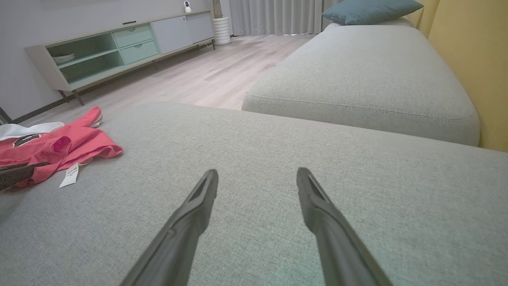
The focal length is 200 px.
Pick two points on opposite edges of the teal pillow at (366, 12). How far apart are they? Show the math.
Physical size ~ 57.4 cm
Edge pixels: (323, 12), (411, 12)
Size in pixels = 411 - 323 = 88 px
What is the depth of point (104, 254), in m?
0.175
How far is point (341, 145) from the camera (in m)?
0.260
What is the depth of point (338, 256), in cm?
6.3
